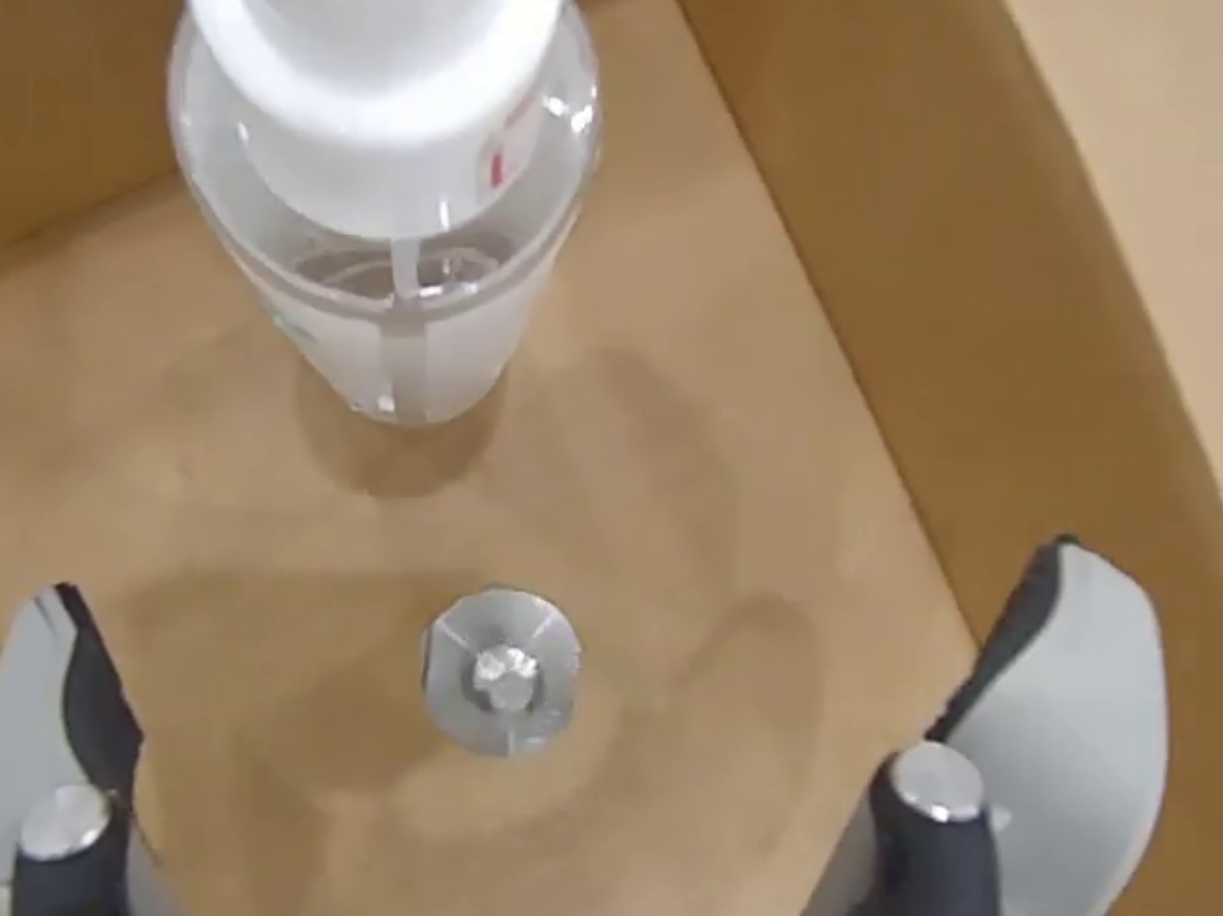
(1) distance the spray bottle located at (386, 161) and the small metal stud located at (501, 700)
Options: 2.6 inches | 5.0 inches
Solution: 5.0 inches
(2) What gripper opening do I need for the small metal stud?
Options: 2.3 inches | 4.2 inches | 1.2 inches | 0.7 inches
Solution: 1.2 inches
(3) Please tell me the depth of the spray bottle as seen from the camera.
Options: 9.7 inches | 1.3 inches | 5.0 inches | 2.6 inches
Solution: 2.6 inches
